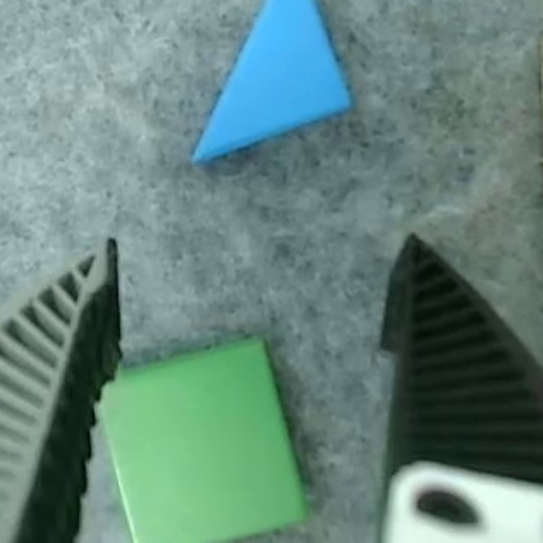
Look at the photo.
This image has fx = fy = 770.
the green square physical width (mm):
34
depth of the light blue triangle (mm):
153
